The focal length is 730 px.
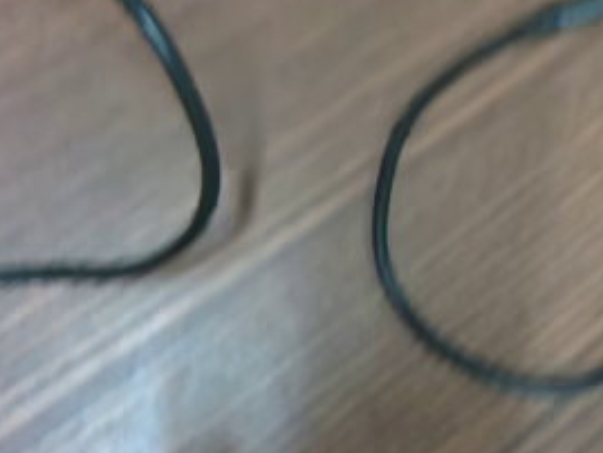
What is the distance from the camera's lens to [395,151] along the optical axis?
23.8 centimetres

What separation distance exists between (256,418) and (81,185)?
0.089 m

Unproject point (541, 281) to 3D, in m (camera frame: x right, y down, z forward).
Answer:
(0.078, 0.018, 0.227)

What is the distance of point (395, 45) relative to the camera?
0.810ft

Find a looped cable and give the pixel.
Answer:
[581,382]

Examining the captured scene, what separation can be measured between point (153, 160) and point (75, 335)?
0.191ft

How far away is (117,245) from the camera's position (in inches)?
9.09

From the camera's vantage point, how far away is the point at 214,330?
0.225 m

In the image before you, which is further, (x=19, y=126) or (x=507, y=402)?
(x=19, y=126)

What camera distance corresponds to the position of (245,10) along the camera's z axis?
0.819 feet

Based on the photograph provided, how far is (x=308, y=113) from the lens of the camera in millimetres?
241

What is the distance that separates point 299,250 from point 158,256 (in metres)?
0.043

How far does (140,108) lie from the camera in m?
0.241

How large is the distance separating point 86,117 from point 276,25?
6.7cm

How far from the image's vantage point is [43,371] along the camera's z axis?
0.728 feet

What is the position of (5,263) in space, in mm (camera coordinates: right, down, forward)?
(-87, 12, 230)
